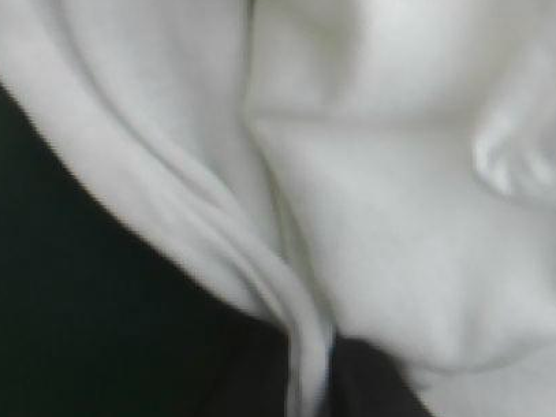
What's the z-distance of the point at [41, 119] from the camera? Use a full sentence.
The point at [41, 119] appears at a camera distance of 9.3 cm.
how far is it the point at [228, 376] to the point at [63, 312]
Use a full sentence.
The distance from the point at [228, 376] to the point at [63, 312] is 3.3 cm.
What depth does the camera see the point at [63, 312] at? Tell me briefly.
The point at [63, 312] sits 11.0 cm from the camera.
How far from the camera would you say the point at [2, 203] is? Use a full sentence.
The camera's distance to the point at [2, 203] comes out to 10.2 cm.
How far does the point at [96, 90] lie from the point of view of this shot? Use a full sentence.
The point at [96, 90] appears at a camera distance of 9.4 cm.
what is distance of the point at [228, 376] to the camera
Use a full sentence.
The distance from the camera to the point at [228, 376] is 9.3 cm.
Is the point at [242, 101] out past 4 cm from the camera?
Yes
